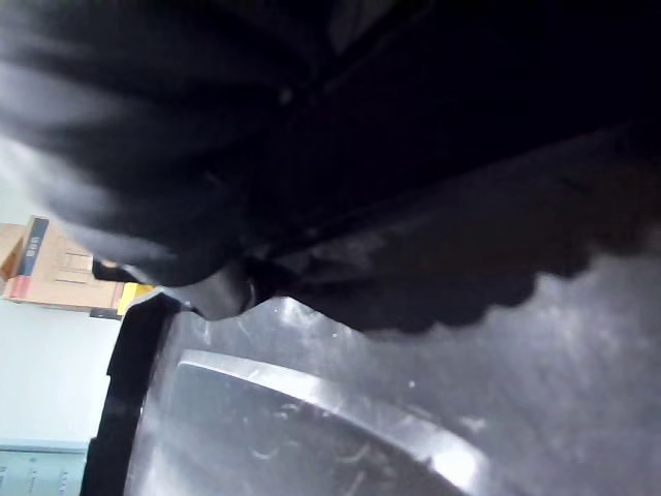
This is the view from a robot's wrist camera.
So how far away from us is the point at (216, 203) in this picture, in cm? Spell it out.
Answer: eight centimetres
Could you work out the distance between the point at (325, 476) and the point at (194, 273), in cm? Spell it out.
Answer: seven centimetres
Not the pixel distance, the real one: how far is the point at (216, 203) from the point at (326, 430), in cm? Spell it out.
Answer: seven centimetres
